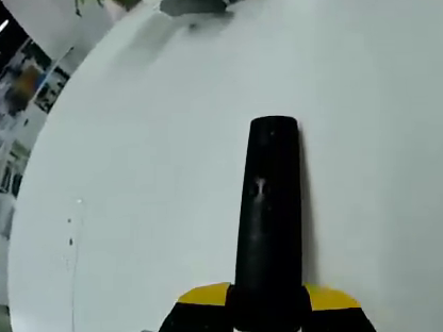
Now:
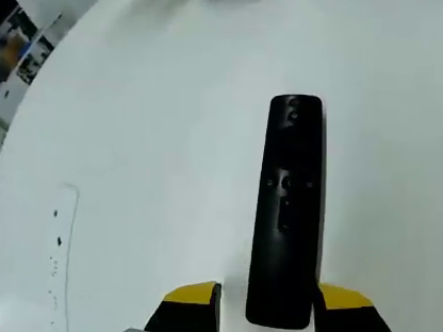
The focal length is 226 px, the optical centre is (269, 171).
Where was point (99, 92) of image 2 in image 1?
[105, 121]
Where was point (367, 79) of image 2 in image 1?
[319, 85]
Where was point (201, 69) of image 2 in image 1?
[180, 97]
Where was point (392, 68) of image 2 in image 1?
[347, 70]
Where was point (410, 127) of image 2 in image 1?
[360, 125]
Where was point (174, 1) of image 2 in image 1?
[164, 34]
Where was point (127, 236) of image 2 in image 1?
[122, 236]
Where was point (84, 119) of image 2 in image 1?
[93, 145]
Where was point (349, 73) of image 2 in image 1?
[302, 83]
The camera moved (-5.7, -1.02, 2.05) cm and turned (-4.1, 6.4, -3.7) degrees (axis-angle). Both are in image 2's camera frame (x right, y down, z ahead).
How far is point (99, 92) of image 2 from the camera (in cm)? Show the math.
Same point in image 1: (105, 121)
Lens distortion: too large to triangulate
Depth ≈ 21.9 cm
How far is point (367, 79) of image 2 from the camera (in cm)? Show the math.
Same point in image 1: (319, 85)
Lens distortion: too large to triangulate
Depth ≈ 17.5 cm
